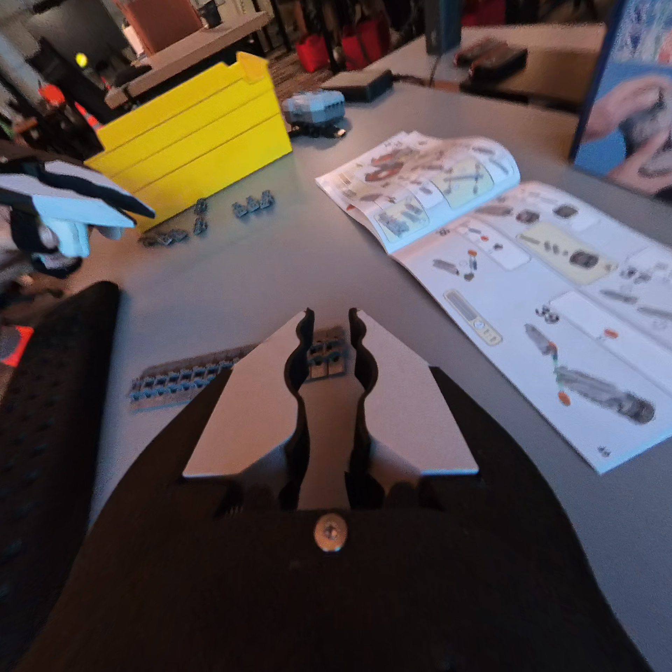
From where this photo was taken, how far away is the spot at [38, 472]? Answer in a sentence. The depth of the spot at [38, 472] is 190 mm.
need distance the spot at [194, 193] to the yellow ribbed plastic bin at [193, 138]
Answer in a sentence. Taking depth into account, the spot at [194, 193] and the yellow ribbed plastic bin at [193, 138] are 72 mm apart.
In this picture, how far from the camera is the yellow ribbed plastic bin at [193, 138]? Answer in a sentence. Looking through the camera, the yellow ribbed plastic bin at [193, 138] is about 369 mm away.
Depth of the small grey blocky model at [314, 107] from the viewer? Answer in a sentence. From the viewpoint of this photo, the small grey blocky model at [314, 107] is 406 mm away.
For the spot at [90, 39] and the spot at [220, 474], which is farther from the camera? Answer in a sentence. Looking at the spot at [90, 39] and the spot at [220, 474], the one further back is the spot at [90, 39].
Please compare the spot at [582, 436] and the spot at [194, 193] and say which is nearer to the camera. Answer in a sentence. Looking at the spot at [582, 436] and the spot at [194, 193], the camera sits closer to the spot at [582, 436].
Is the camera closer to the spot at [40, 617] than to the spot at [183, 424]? no
